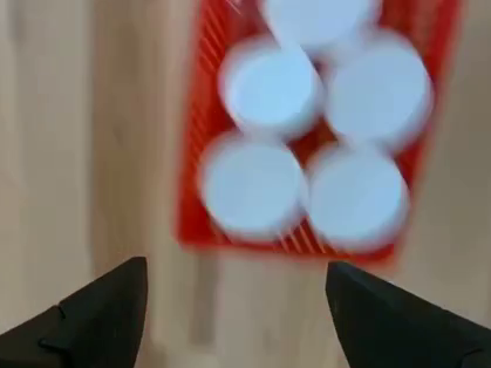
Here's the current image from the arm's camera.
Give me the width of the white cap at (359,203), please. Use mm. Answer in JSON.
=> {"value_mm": 44}
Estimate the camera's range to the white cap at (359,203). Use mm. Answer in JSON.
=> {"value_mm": 167}
